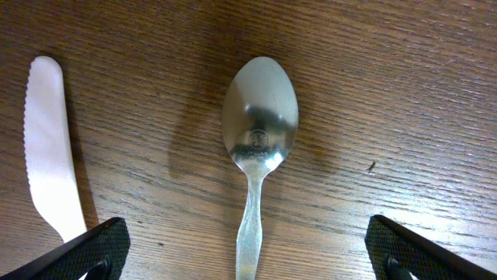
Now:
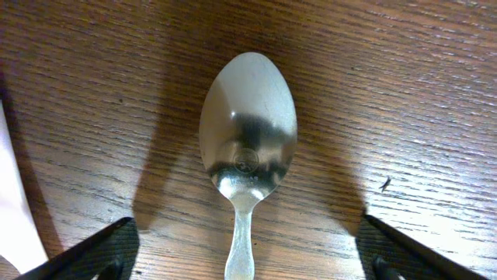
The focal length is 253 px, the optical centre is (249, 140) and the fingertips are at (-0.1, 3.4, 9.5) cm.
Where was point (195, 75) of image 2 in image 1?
[218, 73]
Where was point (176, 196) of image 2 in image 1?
[197, 175]
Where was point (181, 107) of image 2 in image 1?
[205, 100]
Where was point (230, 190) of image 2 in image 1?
[245, 164]
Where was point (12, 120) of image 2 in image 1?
[70, 109]
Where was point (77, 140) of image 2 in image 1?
[120, 126]
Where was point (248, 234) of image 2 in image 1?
[258, 203]
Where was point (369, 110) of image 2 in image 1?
[356, 104]
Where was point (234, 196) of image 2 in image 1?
[247, 168]
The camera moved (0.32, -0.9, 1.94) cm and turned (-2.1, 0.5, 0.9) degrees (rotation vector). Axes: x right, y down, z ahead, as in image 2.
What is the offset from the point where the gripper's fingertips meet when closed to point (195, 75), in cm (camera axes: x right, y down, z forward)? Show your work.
Match in image 1: (218, 73)
Lens distortion: small
Without the rotation = (218, 73) rotated by (2.1, -0.5, -0.9) degrees = (214, 63)
Disparity in x = 214 - 195 = 19 px
Pixels from centre = 214 - 249 = -35 px
Depth = (focal length * move right - pixels from centre * move ahead) / disparity = (253 * 0.32 - (-35) * 1.94) / 19 = (80.96 - (-67.9)) / 19 = 148.86 / 19 = 7.8 cm
Right of the camera = (x - centre x) * depth / focal length = (195 - 249) * 7.8 / 253 = -1.7 cm
Down from the camera = (y - centre y) * depth / focal length = (75 - 140) * 7.8 / 253 = -2.0 cm
From the fingertips = (right, down, depth) - fingertips = (-1.7, -2.0, 7.8) - (-0.1, 3.4, 9.5) = (-1.6, -5.4, -1.7) cm
Between the fingers? no
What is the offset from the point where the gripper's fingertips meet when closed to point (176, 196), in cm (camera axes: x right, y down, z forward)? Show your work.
Match in image 1: (197, 175)
Lens distortion: small
Without the rotation = (197, 175) rotated by (2.1, -0.5, -0.9) degrees = (195, 166)
Disparity in y = 166 - 196 = -30 px
Pixels from centre = 166 - 140 = 26 px
Depth = (focal length * move down - pixels from centre * move ahead) / disparity = (253 * (-0.9) - 26 * 1.94) / (-30) = (-227.7 - 50.44) / (-30) = -278.14 / (-30) = 9.3 cm
Right of the camera = (x - centre x) * depth / focal length = (176 - 249) * 9.3 / 253 = -2.7 cm
Down from the camera = (y - centre y) * depth / focal length = (196 - 140) * 9.3 / 253 = 2.1 cm
From the fingertips = (right, down, depth) - fingertips = (-2.7, 2.1, 9.3) - (-0.1, 3.4, 9.5) = (-2.6, -1.3, -0.2) cm
Between the fingers? maybe
